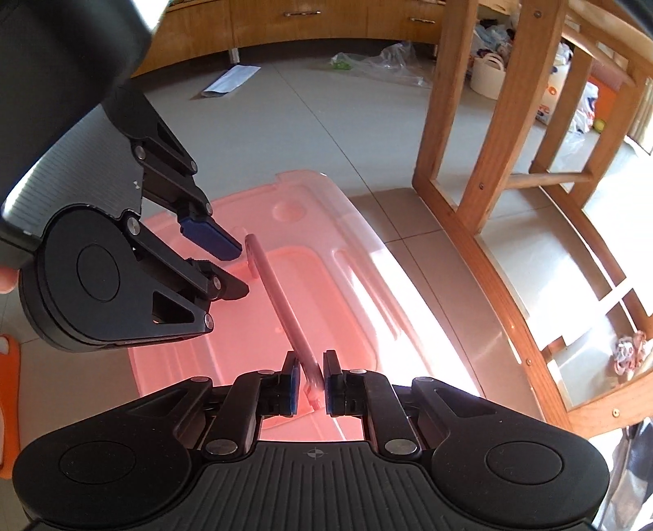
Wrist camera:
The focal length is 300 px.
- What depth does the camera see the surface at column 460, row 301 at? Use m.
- ~0.403 metres
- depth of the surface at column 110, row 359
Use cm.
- ~35.7 centimetres
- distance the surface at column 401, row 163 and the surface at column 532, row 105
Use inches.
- ~14.1 inches
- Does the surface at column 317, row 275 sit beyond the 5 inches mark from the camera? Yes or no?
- yes
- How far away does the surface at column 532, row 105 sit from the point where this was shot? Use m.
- ~0.227 metres
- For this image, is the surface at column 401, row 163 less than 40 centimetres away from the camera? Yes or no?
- no
